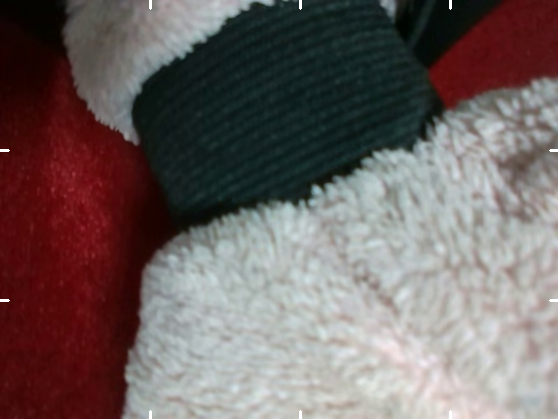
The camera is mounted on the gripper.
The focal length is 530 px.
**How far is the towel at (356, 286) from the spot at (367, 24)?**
3.8cm

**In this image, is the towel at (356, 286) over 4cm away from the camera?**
Yes

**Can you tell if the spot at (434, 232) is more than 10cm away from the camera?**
No

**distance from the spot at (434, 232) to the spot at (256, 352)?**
2.9cm

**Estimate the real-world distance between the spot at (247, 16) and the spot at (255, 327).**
4.5cm

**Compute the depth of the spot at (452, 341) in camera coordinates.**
6.9cm

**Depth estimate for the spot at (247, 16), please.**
7.7cm

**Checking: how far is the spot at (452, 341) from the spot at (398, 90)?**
3.5cm

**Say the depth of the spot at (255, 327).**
7.4cm

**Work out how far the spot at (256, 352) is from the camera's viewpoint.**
7.5cm

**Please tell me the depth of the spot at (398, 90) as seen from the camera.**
7.7cm

